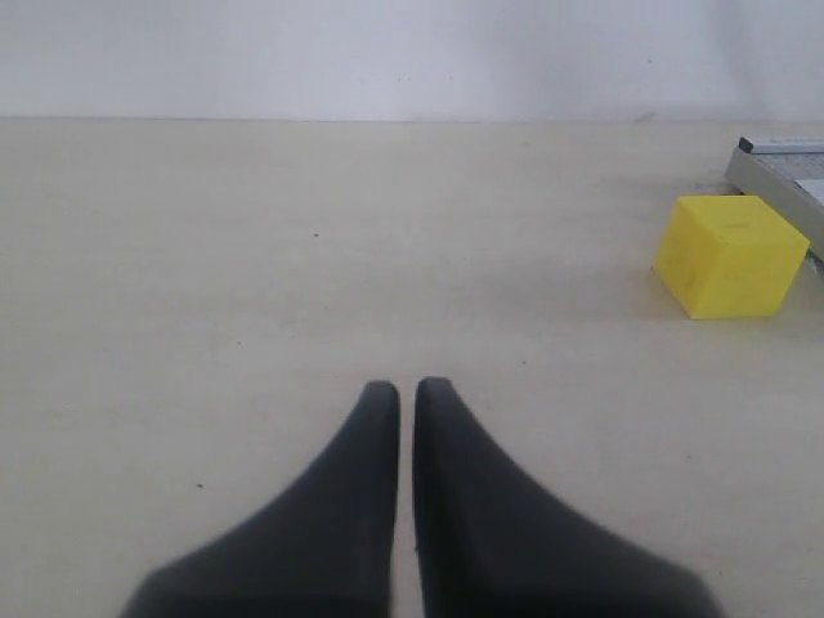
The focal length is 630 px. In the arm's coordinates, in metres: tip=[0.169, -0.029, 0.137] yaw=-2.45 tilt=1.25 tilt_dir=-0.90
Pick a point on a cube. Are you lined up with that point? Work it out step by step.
Cube: at (728, 254)
Going straight down, the gripper lands: below the picture
Error right in the picture ≈ 0.201 m
Error up in the picture ≈ 0.241 m
Picture right, in the arm's axes = (cos(yaw), sin(yaw)) = (cos(-2.45), sin(-2.45)) = (-0.770, -0.638)
Picture up, in the arm's axes = (-sin(yaw), cos(yaw)) = (0.638, -0.770)
Move = error right * picture right + error up * picture up = 0.201 * (-0.770, -0.638) + 0.241 * (0.638, -0.770) = (-0.001, -0.314) m
Goal = tip + move = (0.169, -0.029) + (-0.001, -0.314) = (0.168, -0.343) m
Distance to move = sqrt((-0.001)^2 + (-0.314)^2) = 0.314 m
Lined up (within 0.02 m)? 0.314 >= 0.02, so no
